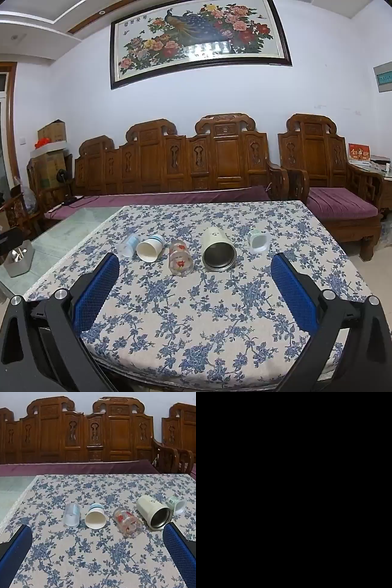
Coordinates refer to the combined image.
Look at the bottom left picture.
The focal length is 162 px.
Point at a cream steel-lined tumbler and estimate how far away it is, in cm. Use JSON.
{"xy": [154, 512], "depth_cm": 48.6}
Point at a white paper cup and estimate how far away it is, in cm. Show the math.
Pixel: (96, 519)
Endpoints: (85, 516), (106, 516)
Size in the image = 106 - 85 = 21 px
Real size ≈ 6.8 cm
Distance from the camera = focal length × real size / size in the image = 162 × 6.8 / 21 = 52.5 cm
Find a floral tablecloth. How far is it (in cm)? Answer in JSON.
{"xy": [98, 564], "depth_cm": 39.7}
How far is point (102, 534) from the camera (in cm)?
50.9
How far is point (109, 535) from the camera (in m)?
0.505
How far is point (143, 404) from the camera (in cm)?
149.3
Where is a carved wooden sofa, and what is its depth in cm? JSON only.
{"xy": [67, 442], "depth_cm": 159.0}
